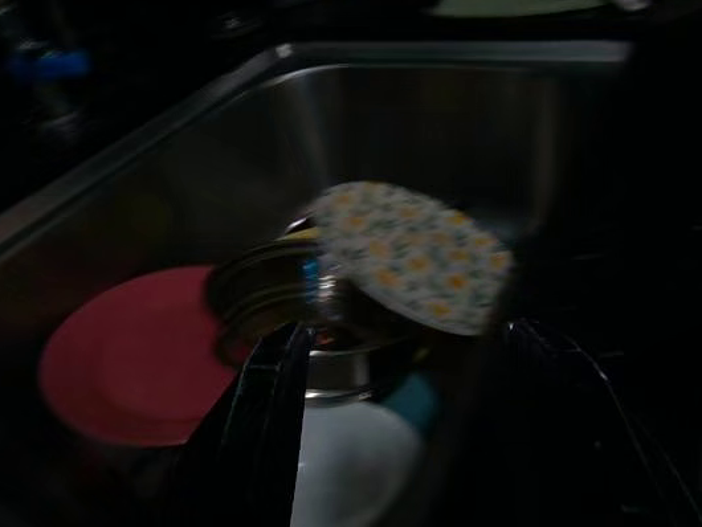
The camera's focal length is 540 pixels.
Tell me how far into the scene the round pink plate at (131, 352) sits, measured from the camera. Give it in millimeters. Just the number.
398
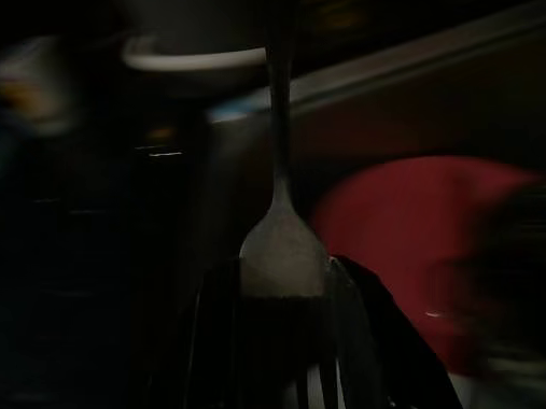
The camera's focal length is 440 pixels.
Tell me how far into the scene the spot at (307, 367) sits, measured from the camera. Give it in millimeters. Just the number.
102
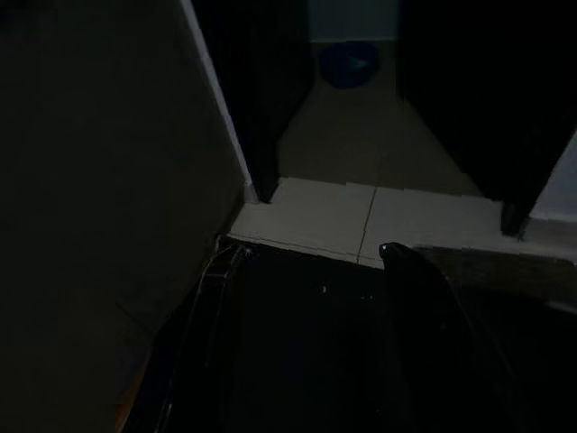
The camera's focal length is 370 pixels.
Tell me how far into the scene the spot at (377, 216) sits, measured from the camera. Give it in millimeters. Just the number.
1021
